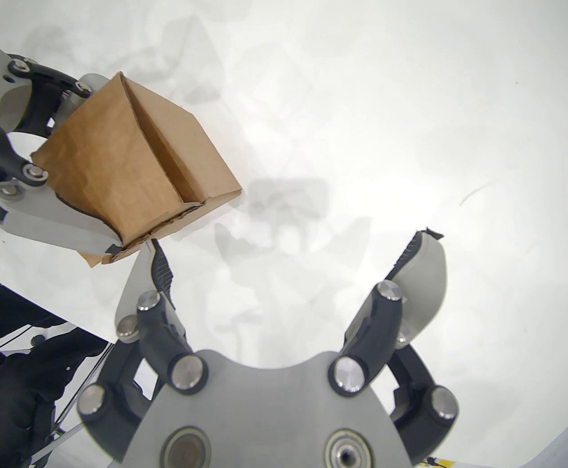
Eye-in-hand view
> Next: the surface at 116,149 or the surface at 309,437, which is closer to the camera?
surface at 309,437
> From this vantage point, how far off is the carton at 132,168, in millimetres? Leave out the unit.
103
> So how far away from us is the surface at 136,360 in this picture, in millimetres? Leave out the unit.
75
> Please tell me the depth of the surface at 194,286 as seen from the camera. I need it in millimetres. Leave out the unit.
220
> Not the pixel distance, the real one: how far is the surface at 116,149 from the carton at 132,168, in millimetres? Leave out the unit.
14
